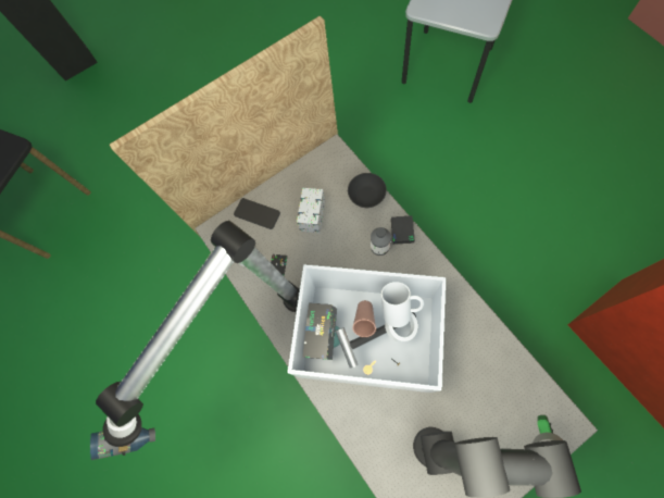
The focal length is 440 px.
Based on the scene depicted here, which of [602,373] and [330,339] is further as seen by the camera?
[602,373]

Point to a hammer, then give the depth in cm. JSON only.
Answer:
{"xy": [356, 343], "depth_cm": 124.3}

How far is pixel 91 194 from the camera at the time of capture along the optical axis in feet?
7.820

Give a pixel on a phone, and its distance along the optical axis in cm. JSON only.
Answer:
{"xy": [257, 213], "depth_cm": 156.2}

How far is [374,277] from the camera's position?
127.0 cm

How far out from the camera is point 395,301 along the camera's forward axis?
1.306 metres

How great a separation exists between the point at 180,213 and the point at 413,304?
823 mm

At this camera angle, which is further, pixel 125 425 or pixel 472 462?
pixel 125 425

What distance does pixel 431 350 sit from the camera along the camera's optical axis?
4.288 feet

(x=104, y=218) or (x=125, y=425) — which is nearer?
(x=125, y=425)

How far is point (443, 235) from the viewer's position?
7.034 feet

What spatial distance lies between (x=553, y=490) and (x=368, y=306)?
636 millimetres

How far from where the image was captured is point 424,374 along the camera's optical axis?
1.339m

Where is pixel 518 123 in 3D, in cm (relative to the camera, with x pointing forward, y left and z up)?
(232.0, -99.2, 66.6)

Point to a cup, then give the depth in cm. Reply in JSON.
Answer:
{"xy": [366, 314], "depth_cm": 125.0}

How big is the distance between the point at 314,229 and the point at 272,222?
0.158m

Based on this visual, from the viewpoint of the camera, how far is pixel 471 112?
236.6 centimetres

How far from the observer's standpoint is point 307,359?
4.539 ft

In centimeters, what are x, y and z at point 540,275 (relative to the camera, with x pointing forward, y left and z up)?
(203.8, -97.7, -12.5)

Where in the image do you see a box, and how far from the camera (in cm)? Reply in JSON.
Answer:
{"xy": [320, 331], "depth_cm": 125.4}

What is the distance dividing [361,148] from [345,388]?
4.566ft
